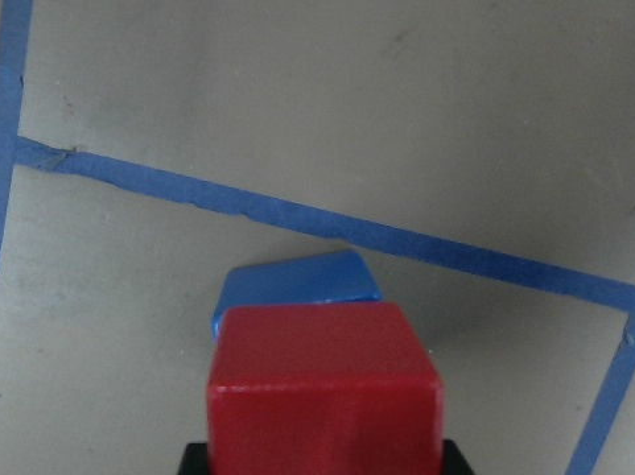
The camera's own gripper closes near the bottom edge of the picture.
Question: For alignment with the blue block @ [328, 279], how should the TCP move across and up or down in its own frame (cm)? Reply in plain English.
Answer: To center the blue block @ [328, 279] on the tool axis, the gripper moves 0.5 cm to the right and 4.5 cm up.

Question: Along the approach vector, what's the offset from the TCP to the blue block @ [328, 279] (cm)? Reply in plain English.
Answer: The gripper's remaining advance to be level with the blue block @ [328, 279] is 4.0 cm.

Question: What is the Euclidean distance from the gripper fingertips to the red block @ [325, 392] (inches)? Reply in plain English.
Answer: The red block @ [325, 392] lies roughly 1.6 in from the fingertips.

